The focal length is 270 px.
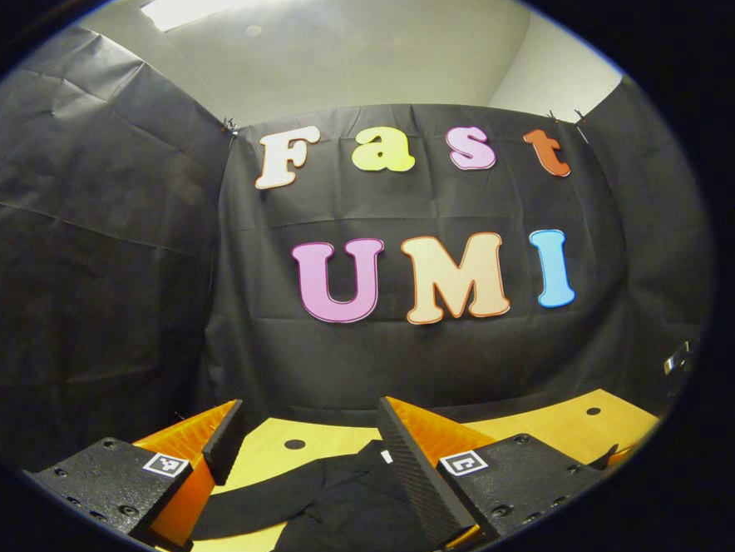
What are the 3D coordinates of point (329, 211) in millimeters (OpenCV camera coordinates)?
(-124, -249, 872)

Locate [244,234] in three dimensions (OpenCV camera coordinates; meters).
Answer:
(-0.470, -0.186, 0.930)

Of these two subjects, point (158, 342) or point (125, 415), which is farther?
point (158, 342)

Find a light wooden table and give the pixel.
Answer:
(572, 429)

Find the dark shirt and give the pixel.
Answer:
(347,504)

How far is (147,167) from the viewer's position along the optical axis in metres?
0.507

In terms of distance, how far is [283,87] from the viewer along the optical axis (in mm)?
1635

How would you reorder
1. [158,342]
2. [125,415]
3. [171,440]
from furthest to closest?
[158,342]
[125,415]
[171,440]

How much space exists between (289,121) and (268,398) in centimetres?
134.0

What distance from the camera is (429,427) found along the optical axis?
0.104 m

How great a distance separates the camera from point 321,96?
5.401 ft

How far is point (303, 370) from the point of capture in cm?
80.8

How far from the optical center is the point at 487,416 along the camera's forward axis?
0.735 meters

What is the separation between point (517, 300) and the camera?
0.751m

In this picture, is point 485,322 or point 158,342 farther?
point 485,322

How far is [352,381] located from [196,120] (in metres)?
1.256

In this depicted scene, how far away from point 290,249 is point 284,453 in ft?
2.349

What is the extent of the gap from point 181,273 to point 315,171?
639 millimetres

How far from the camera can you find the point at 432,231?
0.808 m
